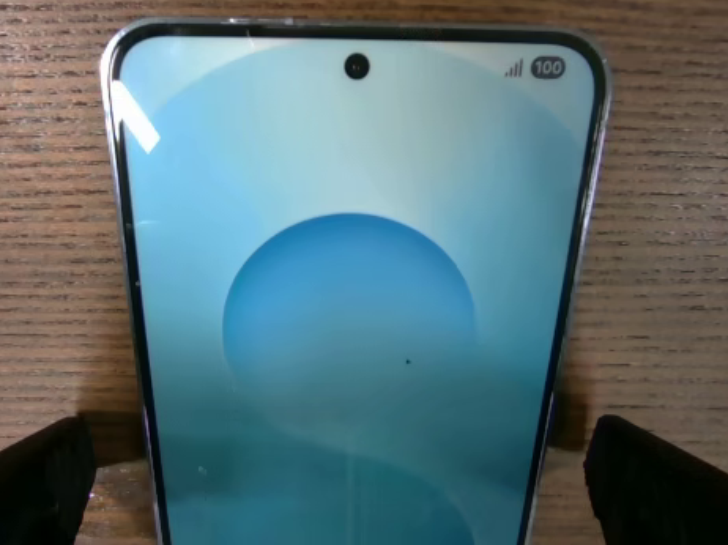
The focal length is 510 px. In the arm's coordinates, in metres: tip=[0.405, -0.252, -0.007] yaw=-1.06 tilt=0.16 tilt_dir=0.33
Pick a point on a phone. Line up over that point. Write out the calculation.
Phone: pixel (355, 159)
Going straight down, the gripper lands at: (339, 443)
Offset right in the picture ~ 0.002 m
Offset up in the picture ~ 0.053 m
Picture right, in the arm's axes = (cos(yaw), sin(yaw)) = (cos(-1.06), sin(-1.06)) = (0.489, -0.872)
Picture up, in the arm's axes = (-sin(yaw), cos(yaw)) = (0.872, 0.489)
Move = offset right * picture right + offset up * picture up = 0.002 * (0.489, -0.872) + 0.053 * (0.872, 0.489) = (0.047, 0.024) m
New position = tip + move = (0.405, -0.252) + (0.047, 0.024) = (0.452, -0.228) m
Distance to move = sqrt(0.047**2 + 0.024**2) = 0.053 m
Already lined up (within 0.02 m)? 0.053 >= 0.02, so no
